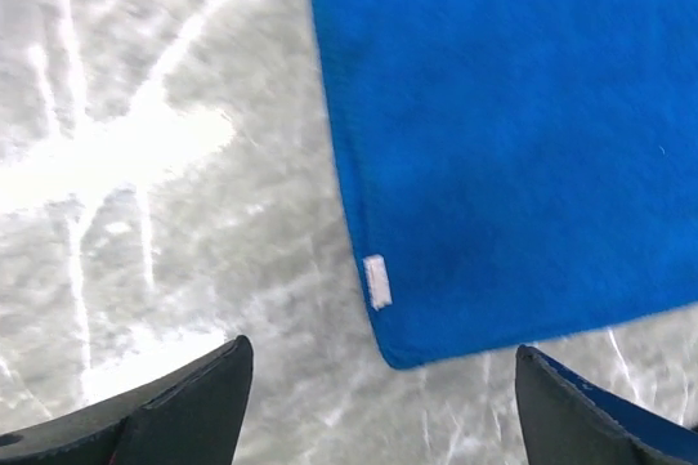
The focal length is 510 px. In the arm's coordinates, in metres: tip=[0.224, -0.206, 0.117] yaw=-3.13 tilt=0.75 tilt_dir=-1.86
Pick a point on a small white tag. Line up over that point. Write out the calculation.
Small white tag: at (374, 264)
Spot straight below the gripper: (336, 294)
Offset right in the image ≈ 0.018 m
Offset up in the image ≈ 0.015 m
Image right, in the arm's axes = (cos(yaw), sin(yaw)) = (cos(-3.13), sin(-3.13)) = (-1.000, -0.012)
Image up, in the arm's axes = (-sin(yaw), cos(yaw)) = (0.012, -1.000)
Move = offset right * image right + offset up * image up = 0.018 * (-1.000, -0.012) + 0.015 * (0.012, -1.000) = (-0.018, -0.015) m
Goal = tip + move = (0.224, -0.206) + (-0.018, -0.015) = (0.206, -0.221) m
Distance to move = sqrt((-0.018)^2 + (-0.015)^2) = 0.023 m
Lined up to begin with (within 0.02 m)? 0.023 >= 0.02, so no
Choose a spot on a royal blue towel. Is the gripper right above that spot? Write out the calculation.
Royal blue towel: at (572, 156)
Spot straight below the gripper: (336, 294)
Offset right in the image ≈ 0.122 m
Offset up in the image ≈ 0.070 m
Image right, in the arm's axes = (cos(yaw), sin(yaw)) = (cos(-3.13), sin(-3.13)) = (-1.000, -0.012)
Image up, in the arm's axes = (-sin(yaw), cos(yaw)) = (0.012, -1.000)
Move = offset right * image right + offset up * image up = 0.122 * (-1.000, -0.012) + 0.070 * (0.012, -1.000) = (-0.121, -0.071) m
Goal = tip + move = (0.224, -0.206) + (-0.121, -0.071) = (0.103, -0.277) m
Distance to move = sqrt((-0.121)^2 + (-0.071)^2) = 0.140 m
Lined up (within 0.02 m)? 0.140 >= 0.02, so no
